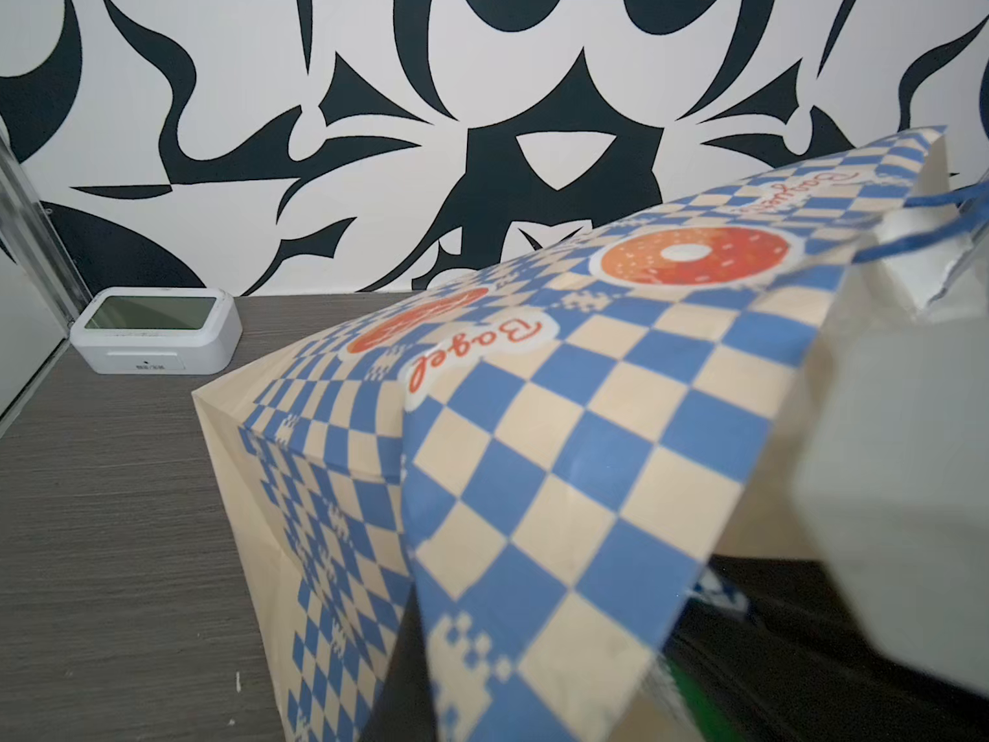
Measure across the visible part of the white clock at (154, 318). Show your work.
Actual size ≈ 8.5 cm
Opposite edges: (154, 374), (155, 287)
Apparent size = √((155 − 154)² + (374 − 287)²) = 87 px
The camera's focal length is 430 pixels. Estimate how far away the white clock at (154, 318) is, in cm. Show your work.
Depth = focal length × actual size ÷ apparent size = 430 × 8.5 ÷ 87 = 42.0 cm
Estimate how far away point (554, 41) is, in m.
0.442
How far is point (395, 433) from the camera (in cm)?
8.0
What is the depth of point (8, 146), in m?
0.438
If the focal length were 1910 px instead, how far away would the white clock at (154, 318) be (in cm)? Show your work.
Depth = focal length × actual size ÷ apparent size = 1910 × 8.5 ÷ 87 = 186.6 cm
